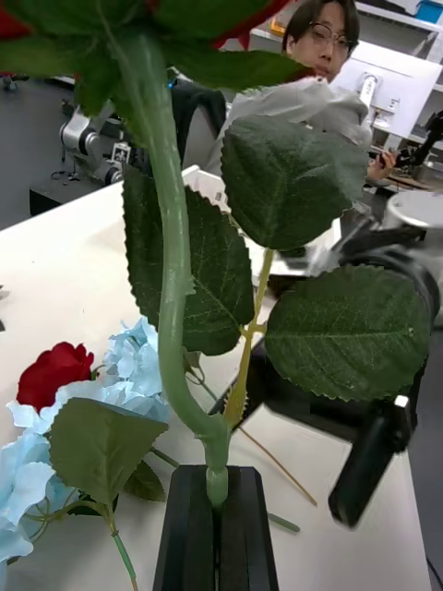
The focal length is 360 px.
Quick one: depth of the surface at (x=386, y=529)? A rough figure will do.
approx. 37 centimeters
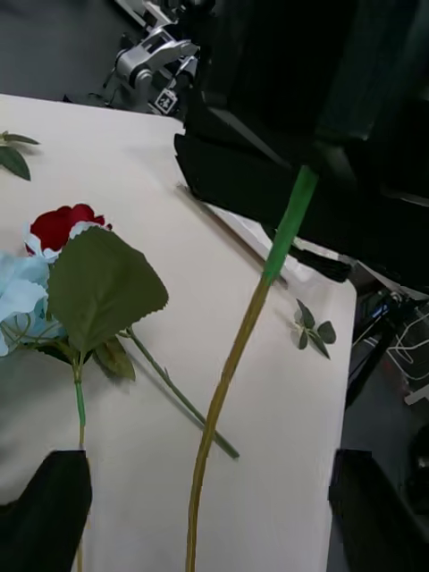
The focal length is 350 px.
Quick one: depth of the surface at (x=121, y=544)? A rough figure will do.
approx. 25 centimeters
